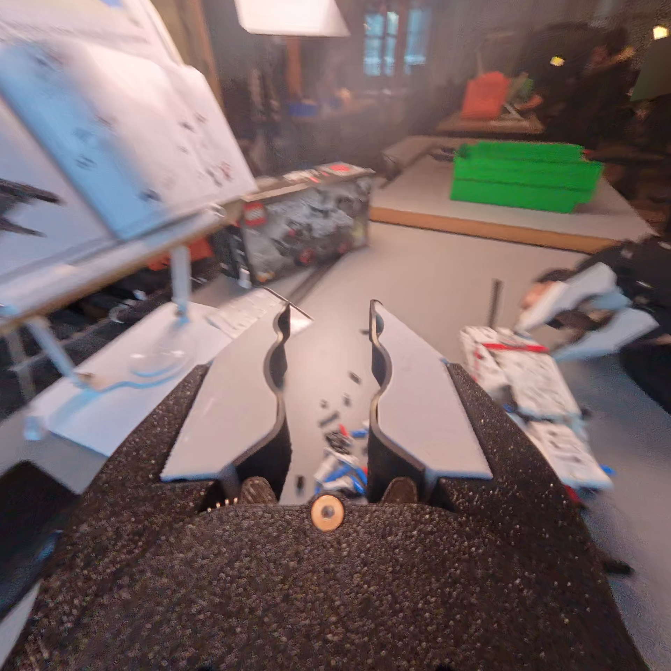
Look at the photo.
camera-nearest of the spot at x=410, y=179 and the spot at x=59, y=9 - The spot at x=59, y=9.
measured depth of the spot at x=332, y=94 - 56 centimetres.
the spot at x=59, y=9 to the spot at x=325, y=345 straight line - 36 centimetres.
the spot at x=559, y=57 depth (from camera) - 289 centimetres.
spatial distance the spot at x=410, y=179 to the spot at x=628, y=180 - 251 centimetres.
